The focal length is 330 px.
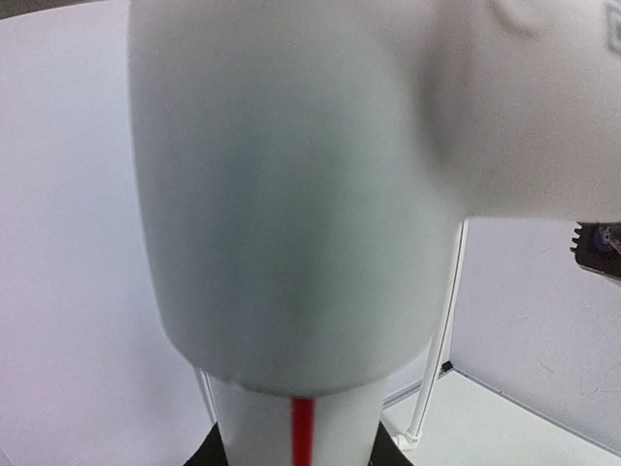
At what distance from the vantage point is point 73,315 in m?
0.45

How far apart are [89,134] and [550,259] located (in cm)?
88.3

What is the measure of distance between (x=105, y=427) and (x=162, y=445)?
122 mm

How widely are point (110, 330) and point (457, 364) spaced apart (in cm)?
86.2

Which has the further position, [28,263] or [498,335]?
[498,335]

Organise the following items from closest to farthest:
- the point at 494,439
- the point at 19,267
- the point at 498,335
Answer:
the point at 19,267
the point at 494,439
the point at 498,335

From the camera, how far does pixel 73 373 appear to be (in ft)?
1.48

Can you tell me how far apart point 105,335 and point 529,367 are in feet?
2.92

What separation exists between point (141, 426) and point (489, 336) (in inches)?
32.39

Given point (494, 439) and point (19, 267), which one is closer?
point (19, 267)

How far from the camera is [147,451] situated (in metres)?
0.51

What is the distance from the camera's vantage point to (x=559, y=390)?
1.701ft

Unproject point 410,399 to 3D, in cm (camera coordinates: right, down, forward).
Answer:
(26.3, 41.8, 69.8)

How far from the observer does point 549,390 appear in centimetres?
54.3

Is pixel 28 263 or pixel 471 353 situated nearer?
pixel 28 263

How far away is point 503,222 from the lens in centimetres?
65.2

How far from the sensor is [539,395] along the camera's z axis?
22.28 inches

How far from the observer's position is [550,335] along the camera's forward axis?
0.55 meters

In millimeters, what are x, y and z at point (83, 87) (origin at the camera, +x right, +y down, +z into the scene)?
(-351, -223, 419)

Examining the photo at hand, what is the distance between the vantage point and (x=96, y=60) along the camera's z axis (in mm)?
420

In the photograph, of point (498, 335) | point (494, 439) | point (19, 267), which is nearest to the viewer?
point (19, 267)

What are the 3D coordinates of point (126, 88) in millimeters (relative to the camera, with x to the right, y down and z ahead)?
(-283, -222, 450)

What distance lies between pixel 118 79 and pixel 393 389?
892 mm
